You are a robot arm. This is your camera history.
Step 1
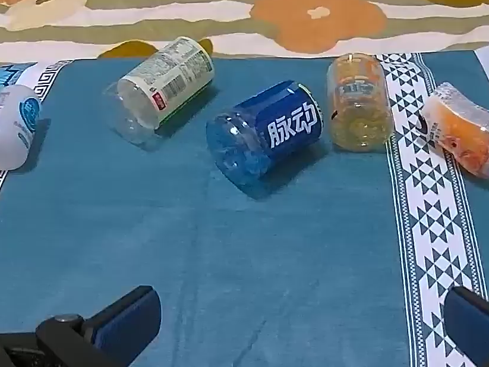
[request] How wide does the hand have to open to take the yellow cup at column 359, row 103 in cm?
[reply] 5.3cm.
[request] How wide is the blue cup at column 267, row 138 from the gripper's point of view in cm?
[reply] 5.8cm.
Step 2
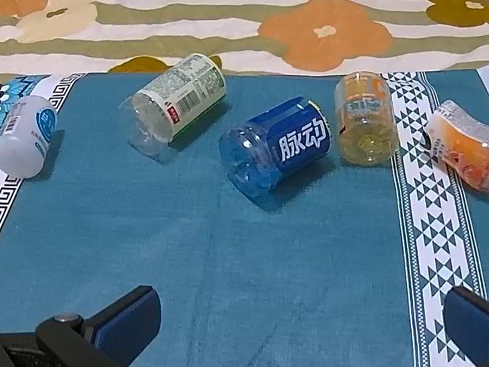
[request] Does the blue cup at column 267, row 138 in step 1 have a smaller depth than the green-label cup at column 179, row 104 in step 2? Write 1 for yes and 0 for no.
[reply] 1
